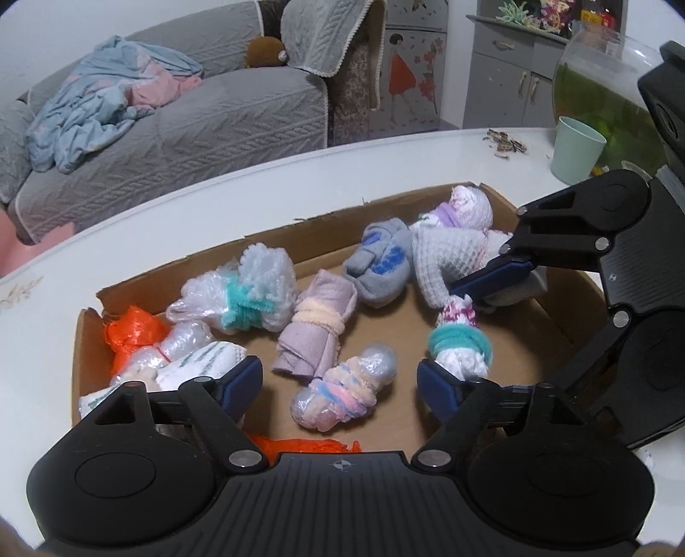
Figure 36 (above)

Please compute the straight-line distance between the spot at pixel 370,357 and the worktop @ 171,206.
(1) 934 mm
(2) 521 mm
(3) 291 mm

3

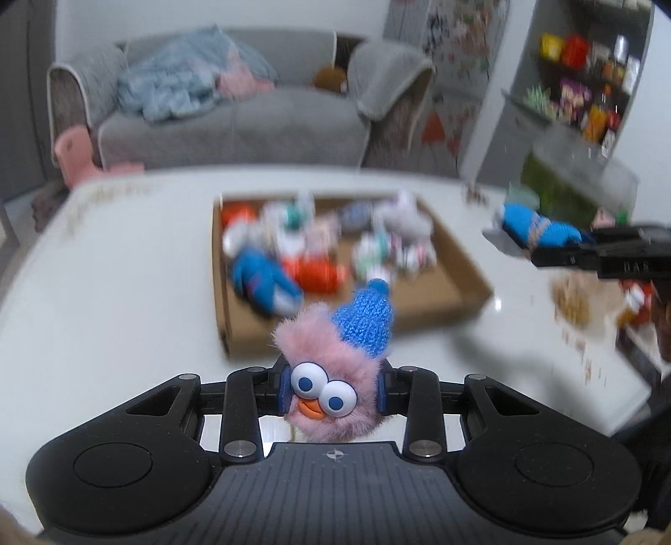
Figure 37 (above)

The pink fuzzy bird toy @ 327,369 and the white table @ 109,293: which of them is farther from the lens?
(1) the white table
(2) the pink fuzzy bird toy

1

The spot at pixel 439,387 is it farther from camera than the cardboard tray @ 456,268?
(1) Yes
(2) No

2

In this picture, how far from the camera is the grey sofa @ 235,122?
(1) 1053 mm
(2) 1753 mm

1

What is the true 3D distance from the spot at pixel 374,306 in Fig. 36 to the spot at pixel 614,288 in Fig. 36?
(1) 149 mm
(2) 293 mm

1

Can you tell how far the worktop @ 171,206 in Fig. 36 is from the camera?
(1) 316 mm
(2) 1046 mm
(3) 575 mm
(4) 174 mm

1

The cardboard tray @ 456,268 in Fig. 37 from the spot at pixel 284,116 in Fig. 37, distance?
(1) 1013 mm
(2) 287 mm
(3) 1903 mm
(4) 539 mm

1

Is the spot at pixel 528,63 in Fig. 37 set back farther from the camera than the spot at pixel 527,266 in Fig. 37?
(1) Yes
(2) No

1

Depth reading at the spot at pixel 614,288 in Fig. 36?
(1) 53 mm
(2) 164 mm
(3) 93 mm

3

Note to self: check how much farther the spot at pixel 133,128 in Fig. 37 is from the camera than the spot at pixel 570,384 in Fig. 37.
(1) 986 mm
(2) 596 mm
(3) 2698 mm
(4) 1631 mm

2

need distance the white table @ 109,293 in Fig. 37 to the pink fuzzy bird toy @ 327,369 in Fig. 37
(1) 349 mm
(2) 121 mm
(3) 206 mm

1

